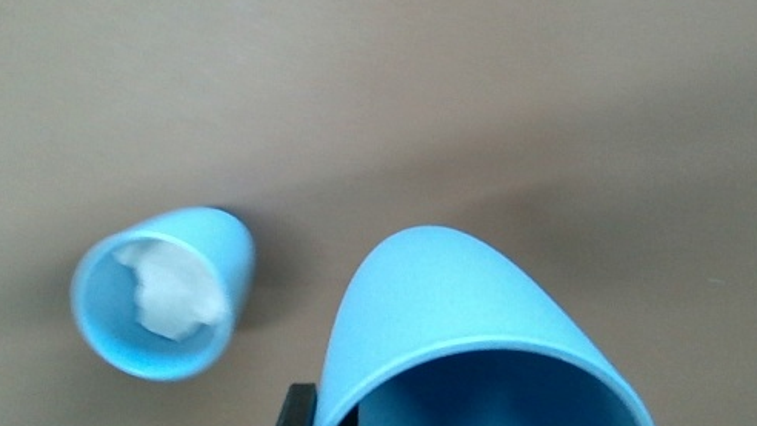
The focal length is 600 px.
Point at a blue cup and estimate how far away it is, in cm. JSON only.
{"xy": [463, 368], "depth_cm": 22.7}
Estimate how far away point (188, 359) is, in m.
0.335
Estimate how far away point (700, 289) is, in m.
0.389
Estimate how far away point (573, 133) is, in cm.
37.0
